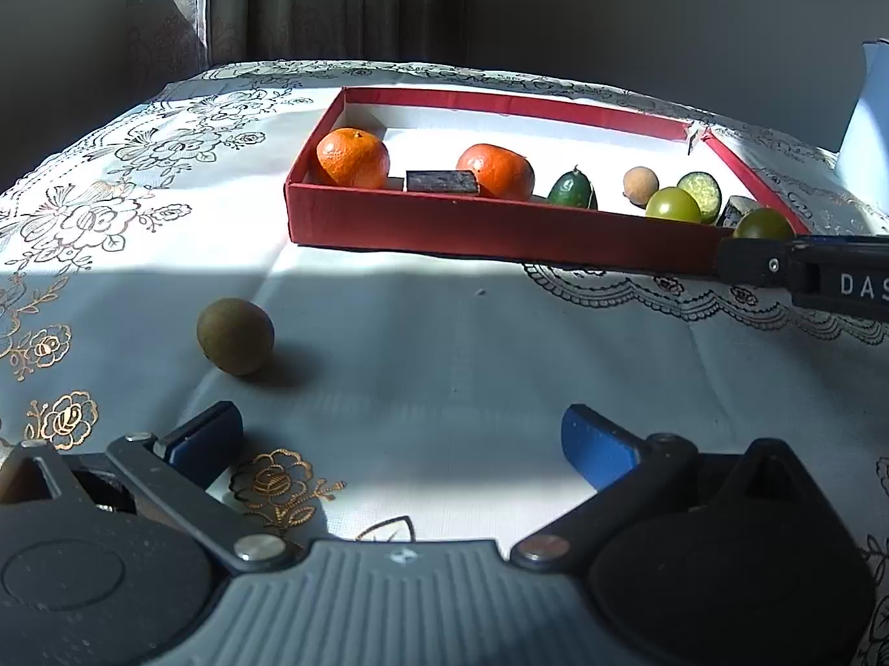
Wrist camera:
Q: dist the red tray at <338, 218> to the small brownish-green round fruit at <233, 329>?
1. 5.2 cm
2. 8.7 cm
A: 2
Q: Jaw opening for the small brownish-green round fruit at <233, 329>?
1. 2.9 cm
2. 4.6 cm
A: 1
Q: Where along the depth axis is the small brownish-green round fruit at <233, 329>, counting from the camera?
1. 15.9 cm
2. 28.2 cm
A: 1
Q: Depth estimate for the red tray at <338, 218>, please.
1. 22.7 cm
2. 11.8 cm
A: 1
